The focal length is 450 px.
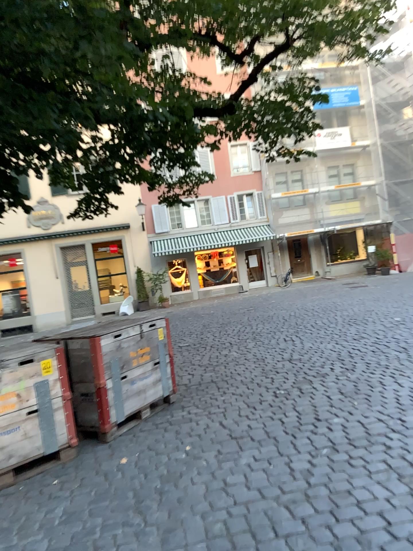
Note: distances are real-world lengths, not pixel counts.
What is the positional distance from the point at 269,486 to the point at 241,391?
208 cm

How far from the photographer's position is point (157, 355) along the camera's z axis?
4.95 m

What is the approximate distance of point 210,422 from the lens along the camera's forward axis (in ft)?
13.7

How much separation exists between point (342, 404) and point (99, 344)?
230 cm

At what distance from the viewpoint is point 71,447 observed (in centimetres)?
382

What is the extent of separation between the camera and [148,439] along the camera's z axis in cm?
395

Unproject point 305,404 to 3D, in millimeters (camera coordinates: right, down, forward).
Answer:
(948, 1281, 4305)

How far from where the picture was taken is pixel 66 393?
3818mm

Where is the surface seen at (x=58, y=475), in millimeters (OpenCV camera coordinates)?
(-1119, 1563, 3443)

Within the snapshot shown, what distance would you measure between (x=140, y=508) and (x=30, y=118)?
10.8 ft

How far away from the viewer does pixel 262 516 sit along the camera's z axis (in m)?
2.53

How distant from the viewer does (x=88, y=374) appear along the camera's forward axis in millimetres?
4141

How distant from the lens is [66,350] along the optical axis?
4180 mm

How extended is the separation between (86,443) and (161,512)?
5.07 ft

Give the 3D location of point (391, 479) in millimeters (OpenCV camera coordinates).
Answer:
(1135, 1284, 2771)

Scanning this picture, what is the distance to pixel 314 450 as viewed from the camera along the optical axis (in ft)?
10.9
